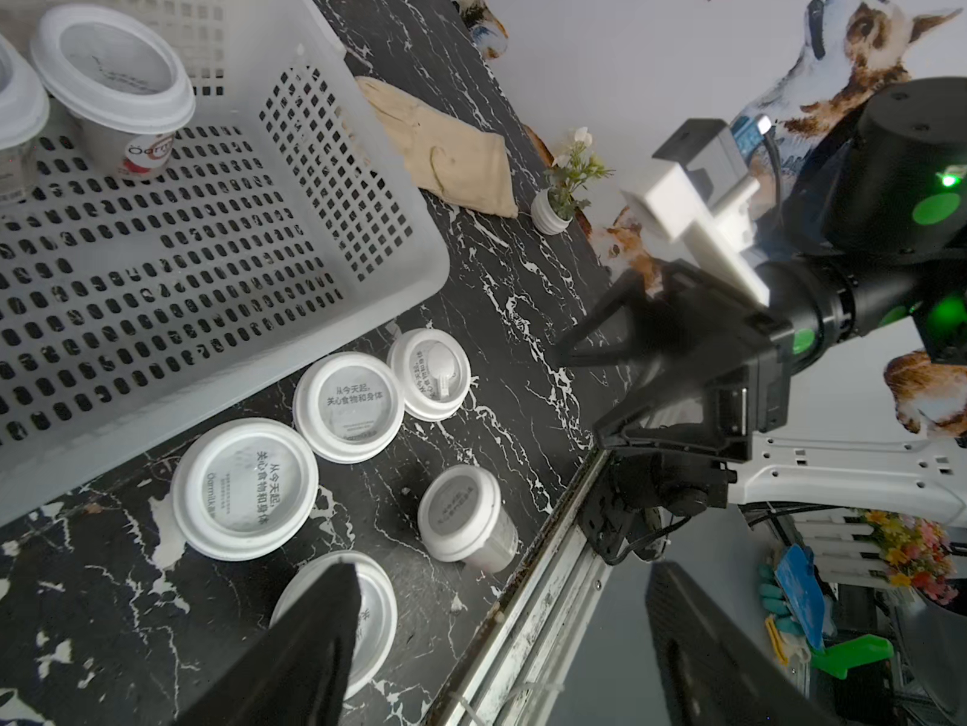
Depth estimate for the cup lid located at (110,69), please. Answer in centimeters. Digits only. 24.8
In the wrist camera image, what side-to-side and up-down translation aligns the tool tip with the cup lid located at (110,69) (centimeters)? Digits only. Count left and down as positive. 24.3, -12.2
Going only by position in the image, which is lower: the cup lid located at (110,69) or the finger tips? the finger tips
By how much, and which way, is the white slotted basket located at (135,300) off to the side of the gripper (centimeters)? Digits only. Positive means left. 25.1
